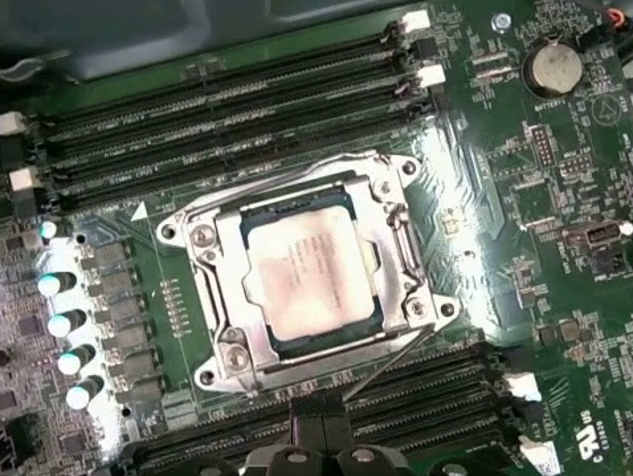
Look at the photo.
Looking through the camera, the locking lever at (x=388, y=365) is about 0.20 m away.
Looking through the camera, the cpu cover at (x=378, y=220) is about 0.20 m away.
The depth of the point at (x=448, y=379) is 0.20 m.
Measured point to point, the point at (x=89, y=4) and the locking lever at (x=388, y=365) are 0.16 m apart.
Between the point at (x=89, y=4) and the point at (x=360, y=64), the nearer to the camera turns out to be the point at (x=89, y=4).
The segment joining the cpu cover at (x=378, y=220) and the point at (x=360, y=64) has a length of 0.06 m.
